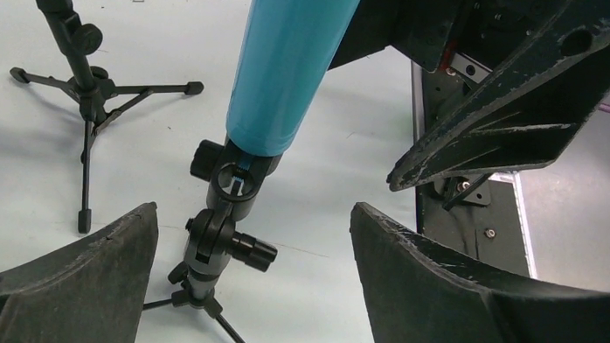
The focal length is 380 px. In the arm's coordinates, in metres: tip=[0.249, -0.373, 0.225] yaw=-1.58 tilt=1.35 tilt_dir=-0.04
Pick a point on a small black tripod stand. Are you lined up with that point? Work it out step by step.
Small black tripod stand: pixel (182, 298)
Spot straight below the gripper: (251, 218)
Error right in the picture ≈ -0.034 m
Error up in the picture ≈ -0.009 m
Picture right, in the arm's axes = (cos(yaw), sin(yaw)) = (cos(-1.58), sin(-1.58)) = (-0.009, -1.000)
Picture up, in the arm's axes = (-sin(yaw), cos(yaw)) = (1.000, -0.009)
Move = error right · picture right + error up · picture up = -0.034 · (-0.009, -1.000) + (-0.009) · (1.000, -0.009) = (-0.009, 0.034) m
Target = tip + move = (0.249, -0.373) + (-0.009, 0.034) = (0.240, -0.339) m
Distance to move = √((-0.009)² + 0.034²) = 0.035 m
Lined up (within 0.02 m)? 0.035 ≥ 0.02, so no
